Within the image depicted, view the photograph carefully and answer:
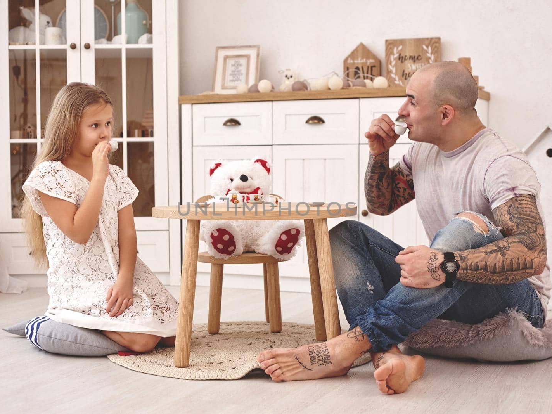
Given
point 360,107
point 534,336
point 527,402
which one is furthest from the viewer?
point 360,107

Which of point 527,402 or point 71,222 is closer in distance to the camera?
point 527,402

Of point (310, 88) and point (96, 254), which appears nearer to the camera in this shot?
point (96, 254)

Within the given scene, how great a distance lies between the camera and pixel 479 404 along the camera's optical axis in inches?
51.6

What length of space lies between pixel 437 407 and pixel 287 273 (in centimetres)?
159

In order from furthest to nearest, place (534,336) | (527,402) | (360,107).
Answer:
(360,107) → (534,336) → (527,402)

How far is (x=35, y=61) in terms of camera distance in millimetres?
2974

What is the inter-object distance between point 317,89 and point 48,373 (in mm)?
1752

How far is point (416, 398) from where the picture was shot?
1.34 metres

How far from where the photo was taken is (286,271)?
112 inches

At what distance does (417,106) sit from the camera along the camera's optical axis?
62.7 inches

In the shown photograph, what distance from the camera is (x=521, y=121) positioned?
2.84m

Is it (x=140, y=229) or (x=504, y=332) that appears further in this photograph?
(x=140, y=229)

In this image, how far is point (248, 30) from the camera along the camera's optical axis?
10.8 ft

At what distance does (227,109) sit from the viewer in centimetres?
289

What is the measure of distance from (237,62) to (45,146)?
1.60m

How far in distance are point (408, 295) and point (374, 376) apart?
0.24 m

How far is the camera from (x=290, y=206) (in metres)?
1.61

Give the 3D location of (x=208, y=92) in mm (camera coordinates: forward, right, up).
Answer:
(3038, -340, 576)

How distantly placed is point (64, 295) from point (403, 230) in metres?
1.51

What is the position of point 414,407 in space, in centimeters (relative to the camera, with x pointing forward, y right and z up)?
(128, 29, -42)

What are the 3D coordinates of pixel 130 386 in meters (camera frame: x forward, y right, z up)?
(1.43, -0.34, -0.42)

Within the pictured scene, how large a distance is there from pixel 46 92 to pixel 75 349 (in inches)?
67.4
